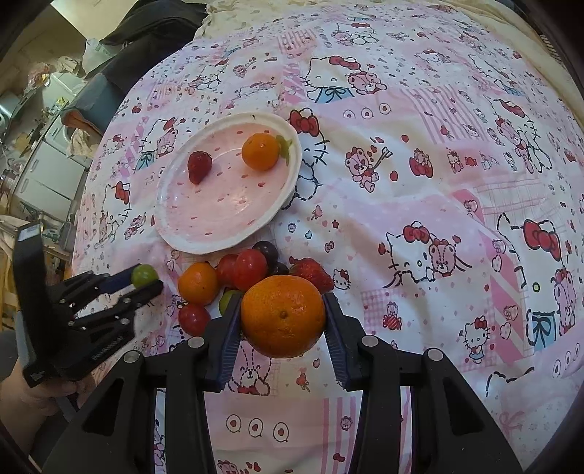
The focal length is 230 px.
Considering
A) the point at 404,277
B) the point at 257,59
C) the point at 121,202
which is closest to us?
the point at 404,277

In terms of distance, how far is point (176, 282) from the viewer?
9.38 inches

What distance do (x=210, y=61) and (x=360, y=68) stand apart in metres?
0.406

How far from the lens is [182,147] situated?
0.928 feet

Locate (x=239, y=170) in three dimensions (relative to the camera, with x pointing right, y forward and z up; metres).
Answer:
(-0.054, 0.266, 0.089)

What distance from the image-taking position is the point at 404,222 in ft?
0.558

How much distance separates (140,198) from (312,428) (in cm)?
37.6

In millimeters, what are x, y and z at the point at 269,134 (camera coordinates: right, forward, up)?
(-15, 238, 124)

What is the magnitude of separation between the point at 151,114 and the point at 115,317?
43.6 centimetres

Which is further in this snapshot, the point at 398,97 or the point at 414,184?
the point at 398,97

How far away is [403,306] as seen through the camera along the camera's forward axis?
0.148 m

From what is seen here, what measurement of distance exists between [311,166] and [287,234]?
0.081 metres

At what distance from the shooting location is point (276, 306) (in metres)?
0.094

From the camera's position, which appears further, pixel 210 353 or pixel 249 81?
pixel 249 81

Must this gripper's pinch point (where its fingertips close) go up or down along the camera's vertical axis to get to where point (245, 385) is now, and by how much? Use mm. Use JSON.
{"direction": "down", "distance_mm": 86}

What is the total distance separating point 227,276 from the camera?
0.657ft

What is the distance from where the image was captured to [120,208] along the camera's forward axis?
1.032 feet

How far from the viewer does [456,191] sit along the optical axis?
16.3 centimetres

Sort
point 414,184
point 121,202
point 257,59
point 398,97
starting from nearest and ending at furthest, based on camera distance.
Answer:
point 414,184
point 398,97
point 121,202
point 257,59

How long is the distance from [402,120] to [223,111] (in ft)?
0.846

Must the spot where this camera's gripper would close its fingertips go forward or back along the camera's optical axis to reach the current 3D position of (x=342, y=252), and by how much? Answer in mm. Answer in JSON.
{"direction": "forward", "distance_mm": 53}

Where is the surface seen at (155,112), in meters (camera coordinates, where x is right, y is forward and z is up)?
(-0.278, 0.372, 0.284)

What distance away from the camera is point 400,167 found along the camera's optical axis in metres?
0.190

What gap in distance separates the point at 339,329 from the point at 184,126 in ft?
1.244

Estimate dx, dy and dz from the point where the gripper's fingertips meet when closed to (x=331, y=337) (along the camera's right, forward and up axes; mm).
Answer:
(20, -40, -4)

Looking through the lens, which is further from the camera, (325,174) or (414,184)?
(325,174)

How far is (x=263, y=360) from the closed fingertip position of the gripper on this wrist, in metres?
0.078
